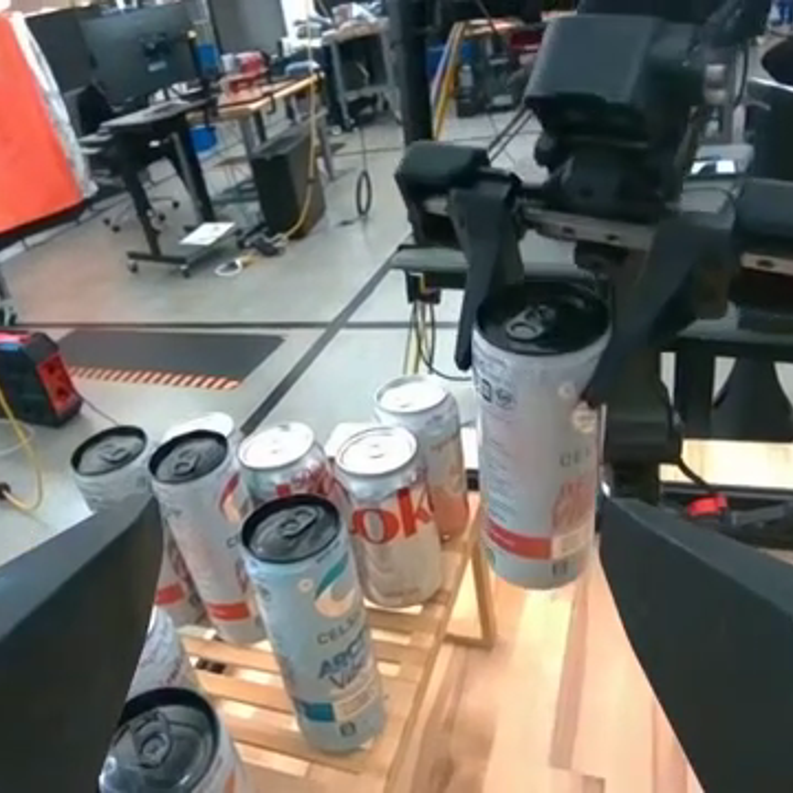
Seen from the camera, the white can lies at a depth of thirty-one centimetres.
The white can is approximately five centimetres in width.
